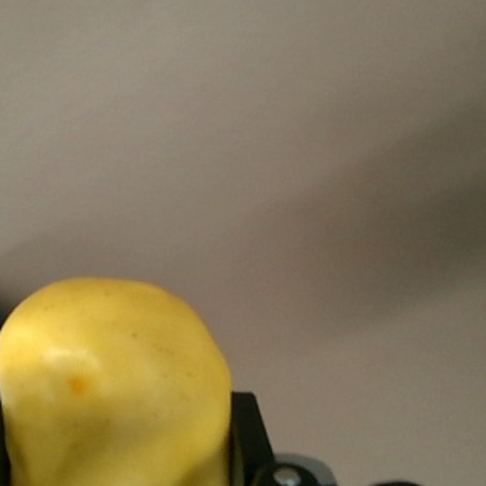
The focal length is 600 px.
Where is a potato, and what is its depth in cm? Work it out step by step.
Location: (116, 386)
Opposite edges: (6, 426), (229, 423)
Apparent size = √((229 − 6)² + (426 − 423)²) = 223 px
Physical size ≈ 5.1 cm
Depth = focal length × physical size ÷ apparent size = 600 × 5.1 ÷ 223 = 13.7 cm
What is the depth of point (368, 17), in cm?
32.4
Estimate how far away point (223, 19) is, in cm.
34.5
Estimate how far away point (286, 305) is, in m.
0.380
